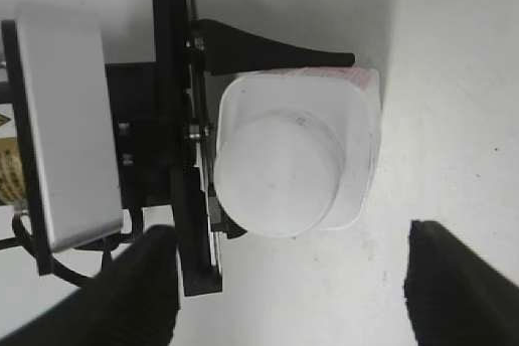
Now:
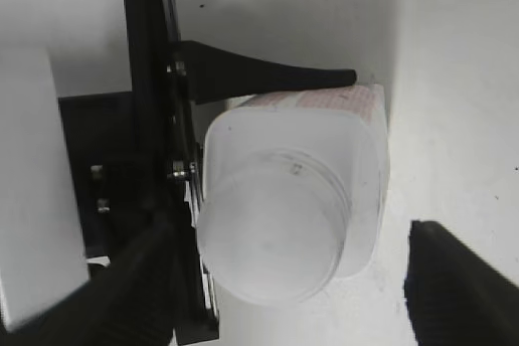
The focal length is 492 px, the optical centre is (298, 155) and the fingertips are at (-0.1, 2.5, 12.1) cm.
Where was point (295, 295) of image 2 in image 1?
[294, 228]
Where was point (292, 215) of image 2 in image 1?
[296, 158]
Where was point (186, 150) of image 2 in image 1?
[201, 116]
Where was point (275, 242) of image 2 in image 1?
[280, 181]
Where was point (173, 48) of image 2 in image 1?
[192, 26]
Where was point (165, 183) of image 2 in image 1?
[182, 143]
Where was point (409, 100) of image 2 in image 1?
[402, 84]
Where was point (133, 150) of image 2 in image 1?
[155, 112]
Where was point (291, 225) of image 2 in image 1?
[294, 167]
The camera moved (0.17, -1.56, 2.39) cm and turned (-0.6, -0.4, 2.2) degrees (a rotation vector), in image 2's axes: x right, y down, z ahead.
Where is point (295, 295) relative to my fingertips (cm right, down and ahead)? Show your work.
Match in image 1: (294, 228)
Lens distortion: small
Corrected for the turn = (294, 228) rotated by (0.6, 0.4, -2.2) degrees = (300, 223)
Shift in y = 223 - 295 = -72 px
Pixels from centre = 223 - 155 = 68 px
Depth = (focal length * move down - pixels from centre * move ahead) / shift = (492 * (-1.56) - 68 * 2.39) / (-72) = (-767.52 - 162.52) / (-72) = -930.04 / (-72) = 12.9 cm
Right of the camera = (x - centre x) * depth / focal length = (295 - 298) * 12.9 / 492 = -0.1 cm
Down from the camera = (y - centre y) * depth / focal length = (295 - 155) * 12.9 / 492 = 3.7 cm
Offset = (right, down, depth) - fingertips = (-0.1, 3.7, 12.9) - (-0.1, 2.5, 12.1) = (0.0, 1.2, 0.8) cm
If I closed now, would that point be between the fingertips? maybe
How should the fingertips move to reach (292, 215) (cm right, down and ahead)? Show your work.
Match in image 1: (296, 158)
Lens distortion: small
Corrected for the turn = (296, 158) rotated by (0.6, 0.4, -2.2) degrees = (299, 153)
Shift in y = 153 - 215 = -62 px
Pixels from centre = 153 - 155 = -2 px
Depth = (focal length * move down - pixels from centre * move ahead) / shift = (492 * (-1.56) - (-2) * 2.39) / (-62) = (-767.52 - (-4.78)) / (-62) = -762.74 / (-62) = 12.3 cm
Right of the camera = (x - centre x) * depth / focal length = (292 - 298) * 12.3 / 492 = -0.2 cm
Down from the camera = (y - centre y) * depth / focal length = (215 - 155) * 12.3 / 492 = 1.5 cm
Offset = (right, down, depth) - fingertips = (-0.2, 1.5, 12.3) - (-0.1, 2.5, 12.1) = (-0.1, -1.0, 0.2) cm
If I closed now, would that point be between the fingertips? maybe
